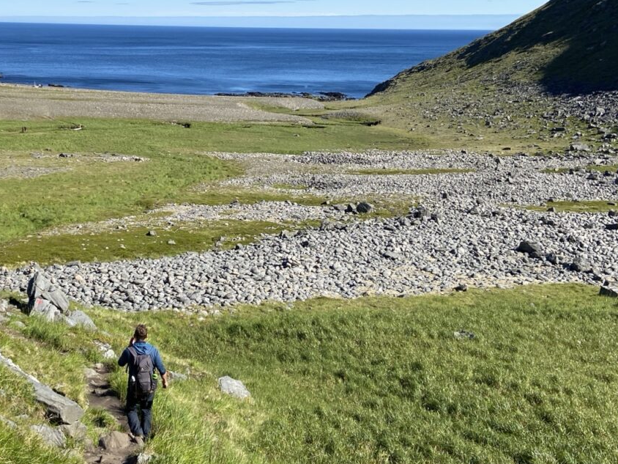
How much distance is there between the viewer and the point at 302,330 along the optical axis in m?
24.9

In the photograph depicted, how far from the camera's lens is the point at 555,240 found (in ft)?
124

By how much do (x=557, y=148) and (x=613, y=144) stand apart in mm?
5565

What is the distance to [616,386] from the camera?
20.7 meters

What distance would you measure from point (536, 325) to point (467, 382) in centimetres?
654

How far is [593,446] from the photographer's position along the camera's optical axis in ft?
56.7

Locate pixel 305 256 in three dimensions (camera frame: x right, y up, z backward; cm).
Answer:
(-35, -139, -3511)

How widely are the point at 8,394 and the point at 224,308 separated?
16018 mm

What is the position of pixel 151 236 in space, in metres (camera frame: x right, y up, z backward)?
(-10.56, -0.30, -38.83)

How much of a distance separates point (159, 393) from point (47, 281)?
9210 millimetres

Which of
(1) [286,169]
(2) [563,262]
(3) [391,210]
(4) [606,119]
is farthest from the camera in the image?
(4) [606,119]

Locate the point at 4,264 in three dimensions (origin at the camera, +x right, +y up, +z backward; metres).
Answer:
(-17.31, -1.90, -31.80)

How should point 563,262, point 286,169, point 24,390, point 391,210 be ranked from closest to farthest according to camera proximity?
1. point 24,390
2. point 563,262
3. point 391,210
4. point 286,169

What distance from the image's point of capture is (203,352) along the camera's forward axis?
76.5 ft

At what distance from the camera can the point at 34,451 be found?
960cm

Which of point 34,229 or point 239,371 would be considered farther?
point 34,229

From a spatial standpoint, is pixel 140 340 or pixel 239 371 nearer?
pixel 140 340

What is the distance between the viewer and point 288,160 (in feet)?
235

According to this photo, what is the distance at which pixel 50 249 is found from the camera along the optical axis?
115ft

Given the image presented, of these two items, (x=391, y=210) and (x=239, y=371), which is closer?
(x=239, y=371)

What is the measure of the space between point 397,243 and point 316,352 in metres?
15.7

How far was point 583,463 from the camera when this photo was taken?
16.5 m

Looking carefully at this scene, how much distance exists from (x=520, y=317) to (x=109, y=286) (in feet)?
62.6
